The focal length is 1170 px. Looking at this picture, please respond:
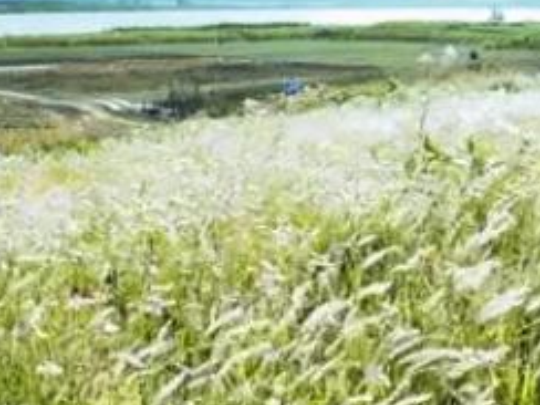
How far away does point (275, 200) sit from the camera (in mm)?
7518

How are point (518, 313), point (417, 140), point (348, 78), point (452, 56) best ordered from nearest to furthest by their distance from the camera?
point (518, 313), point (417, 140), point (452, 56), point (348, 78)

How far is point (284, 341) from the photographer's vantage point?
441cm

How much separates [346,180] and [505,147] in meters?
1.69

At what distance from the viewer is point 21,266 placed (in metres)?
6.68

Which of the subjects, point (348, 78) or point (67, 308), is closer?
point (67, 308)

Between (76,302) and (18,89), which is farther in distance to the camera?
(18,89)

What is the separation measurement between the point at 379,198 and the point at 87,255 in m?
1.70

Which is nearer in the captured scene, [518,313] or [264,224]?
[518,313]

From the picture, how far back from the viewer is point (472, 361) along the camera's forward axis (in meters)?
3.26

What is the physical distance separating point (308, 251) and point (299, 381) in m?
2.33

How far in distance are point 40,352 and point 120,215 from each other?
293cm

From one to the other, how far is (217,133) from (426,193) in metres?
12.0

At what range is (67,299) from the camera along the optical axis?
18.5 feet

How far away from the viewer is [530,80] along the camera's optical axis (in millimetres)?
26643

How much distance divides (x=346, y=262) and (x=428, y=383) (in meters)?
2.12

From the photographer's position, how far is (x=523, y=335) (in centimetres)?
444

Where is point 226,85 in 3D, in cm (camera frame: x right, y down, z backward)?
(-280, -760, -7529)

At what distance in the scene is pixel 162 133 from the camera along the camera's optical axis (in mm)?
29121

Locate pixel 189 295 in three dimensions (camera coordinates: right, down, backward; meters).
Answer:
(-0.38, 0.43, -5.44)

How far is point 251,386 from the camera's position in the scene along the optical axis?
3.73 meters

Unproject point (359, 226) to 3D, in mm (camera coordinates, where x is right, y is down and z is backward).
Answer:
(485, 130, -6392)

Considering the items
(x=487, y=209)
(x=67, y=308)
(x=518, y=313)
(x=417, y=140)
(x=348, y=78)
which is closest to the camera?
(x=518, y=313)
